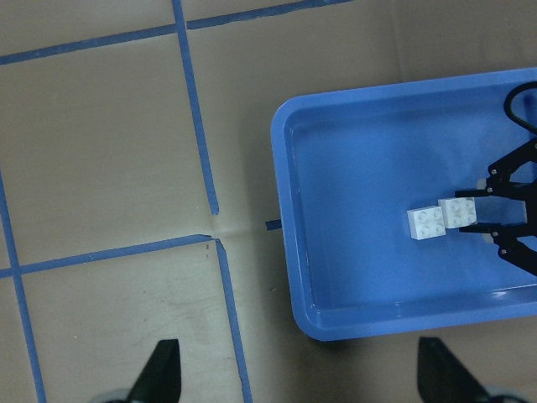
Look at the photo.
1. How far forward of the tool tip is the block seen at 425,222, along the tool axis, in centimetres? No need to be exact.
Approx. 27 cm
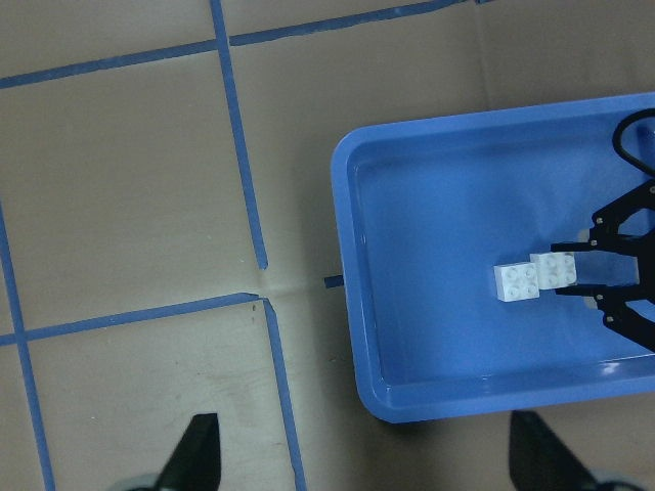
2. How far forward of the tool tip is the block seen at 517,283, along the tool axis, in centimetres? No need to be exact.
Approx. 27 cm
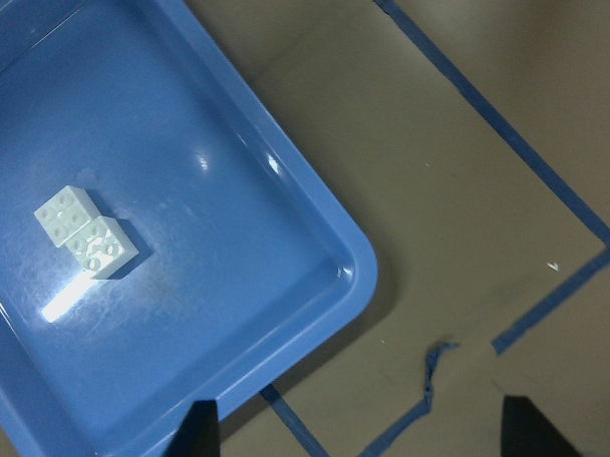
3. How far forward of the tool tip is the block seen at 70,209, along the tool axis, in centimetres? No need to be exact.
Approx. 17 cm
